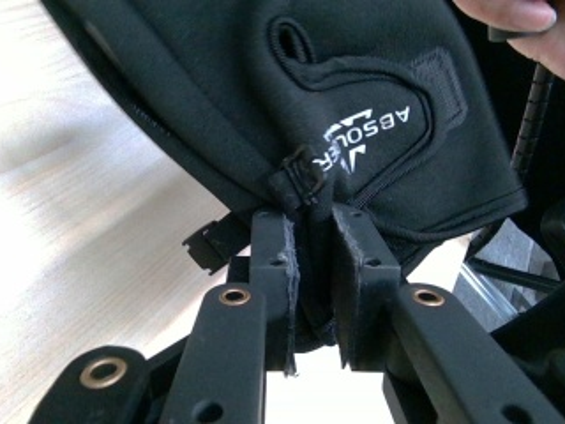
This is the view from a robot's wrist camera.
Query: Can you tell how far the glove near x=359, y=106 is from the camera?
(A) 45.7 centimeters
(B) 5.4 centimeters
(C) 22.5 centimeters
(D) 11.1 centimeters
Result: (D)
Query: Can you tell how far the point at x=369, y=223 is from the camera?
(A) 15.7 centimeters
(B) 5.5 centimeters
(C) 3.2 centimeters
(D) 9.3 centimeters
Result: (D)
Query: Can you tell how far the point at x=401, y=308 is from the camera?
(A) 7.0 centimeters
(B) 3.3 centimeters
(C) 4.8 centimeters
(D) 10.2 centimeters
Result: (A)
